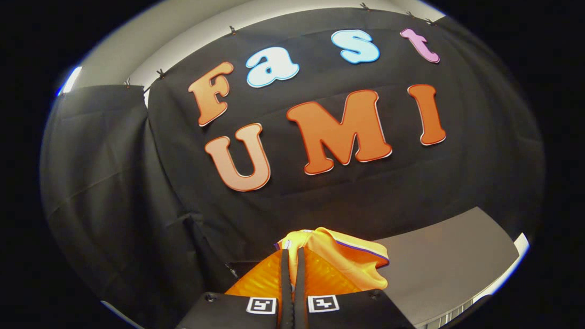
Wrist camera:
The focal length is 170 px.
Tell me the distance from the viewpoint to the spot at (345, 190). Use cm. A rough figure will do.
Roughly 69 cm from the viewpoint.
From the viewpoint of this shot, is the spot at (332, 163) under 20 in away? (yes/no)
no
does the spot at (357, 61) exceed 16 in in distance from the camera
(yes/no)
yes
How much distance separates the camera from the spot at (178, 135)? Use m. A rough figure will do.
It's 0.78 m away.
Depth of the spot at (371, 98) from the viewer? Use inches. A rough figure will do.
23 in or so.
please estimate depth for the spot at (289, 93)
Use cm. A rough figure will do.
64 cm.
